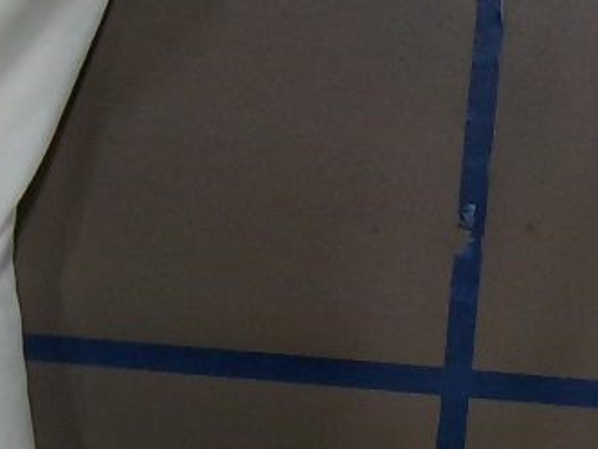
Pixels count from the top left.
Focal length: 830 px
**From where this photo was taken, how far away is the spot at pixel <474, 280>? (Unit: inches) Number only.**
11.4

**For the log: distance between the spot at pixel <341, 341> and the spot at pixel <523, 177>? (Unit: inches) Number only.**
3.4

**i need the depth for the spot at pixel <375, 168>
(Unit: inches) Number only.**
11.6

**I want to know how far the spot at pixel <523, 177> is from the camera. (Unit: inches) Number only.**
11.3

**Give me the range from the camera to the spot at pixel <341, 341>. (Unit: inches) Number only.**
11.6

